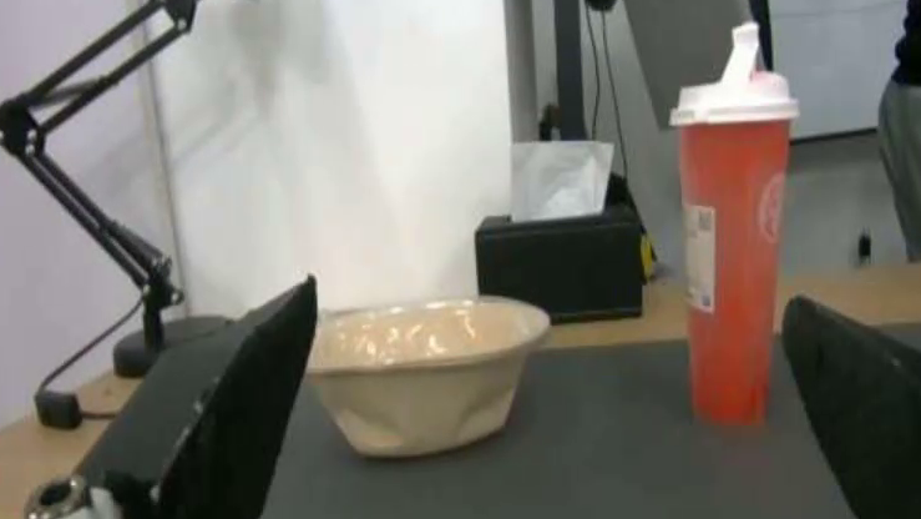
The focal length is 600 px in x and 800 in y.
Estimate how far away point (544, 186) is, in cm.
75.4
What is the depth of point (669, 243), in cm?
286.7
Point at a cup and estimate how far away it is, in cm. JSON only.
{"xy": [733, 120], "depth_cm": 40.0}
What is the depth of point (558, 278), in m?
0.730
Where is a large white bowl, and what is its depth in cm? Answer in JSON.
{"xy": [413, 379], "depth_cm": 42.8}
